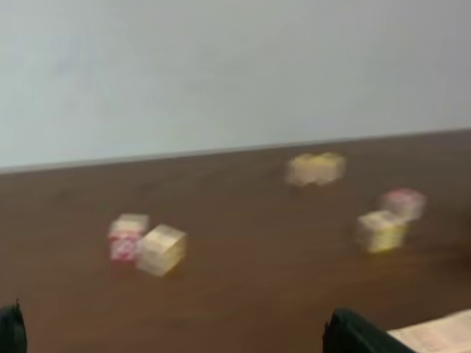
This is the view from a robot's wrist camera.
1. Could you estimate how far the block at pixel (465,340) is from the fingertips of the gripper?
Distance is 31.3 cm.
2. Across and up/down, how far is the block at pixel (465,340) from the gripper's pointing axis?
In the tool frame, pointing the fingers straight at the block at pixel (465,340) calls for a shift of 21.6 cm to the right and 16.8 cm down.
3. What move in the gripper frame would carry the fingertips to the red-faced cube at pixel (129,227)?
Move the gripper 4.8 cm to the left, 15.3 cm down and 28.6 cm forward.
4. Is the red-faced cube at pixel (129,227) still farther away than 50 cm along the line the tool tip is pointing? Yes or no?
no
